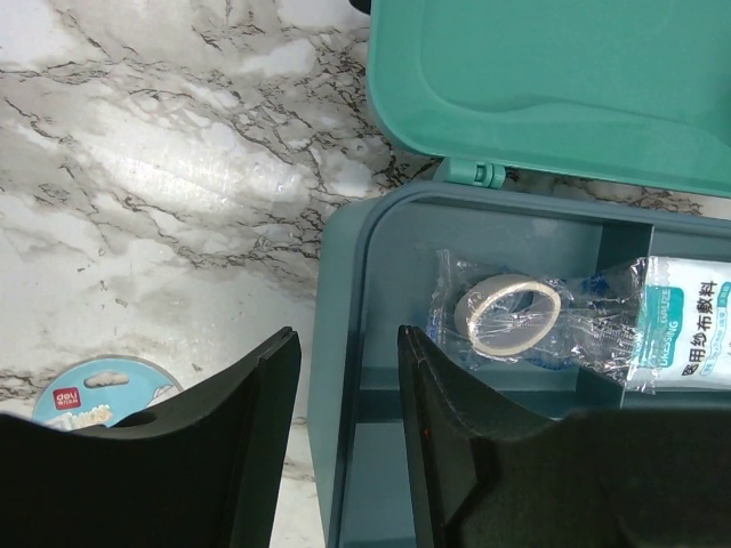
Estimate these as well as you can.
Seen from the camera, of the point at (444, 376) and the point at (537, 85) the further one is the point at (537, 85).
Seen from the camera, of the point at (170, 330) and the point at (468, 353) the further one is the point at (170, 330).
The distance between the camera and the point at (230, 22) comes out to 23.1 cm.
